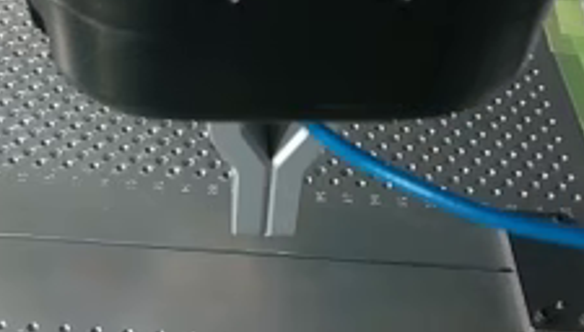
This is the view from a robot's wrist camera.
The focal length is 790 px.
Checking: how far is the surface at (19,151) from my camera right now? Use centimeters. Estimated at 57.1 centimeters.
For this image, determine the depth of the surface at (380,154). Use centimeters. The depth is 61.8 centimeters.
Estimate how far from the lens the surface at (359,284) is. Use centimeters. Its depth is about 53.5 centimeters.
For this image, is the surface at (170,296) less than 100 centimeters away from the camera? yes
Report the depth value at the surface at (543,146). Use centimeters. Depth: 64.9 centimeters.
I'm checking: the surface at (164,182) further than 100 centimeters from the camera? no
